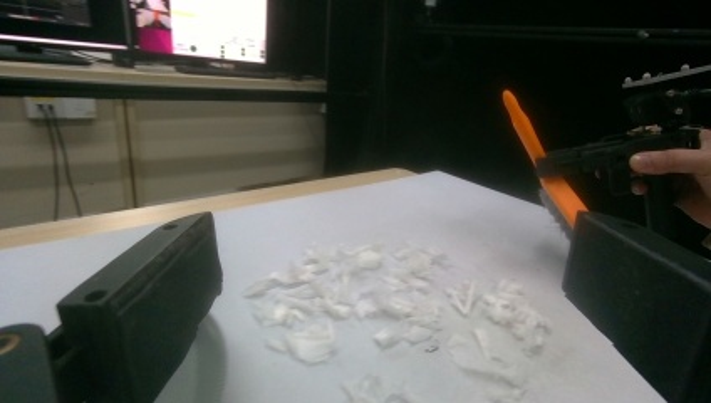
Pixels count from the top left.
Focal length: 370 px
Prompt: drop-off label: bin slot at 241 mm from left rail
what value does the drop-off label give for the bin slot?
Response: 241 mm

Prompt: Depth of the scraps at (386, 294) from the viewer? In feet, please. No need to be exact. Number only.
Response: 1

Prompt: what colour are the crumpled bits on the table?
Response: White

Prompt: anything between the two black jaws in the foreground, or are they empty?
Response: Not gripping anything

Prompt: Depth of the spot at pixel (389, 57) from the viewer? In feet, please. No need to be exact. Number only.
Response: 5

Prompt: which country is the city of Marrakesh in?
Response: Morocco

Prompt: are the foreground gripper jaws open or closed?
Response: The jaws are wide open.

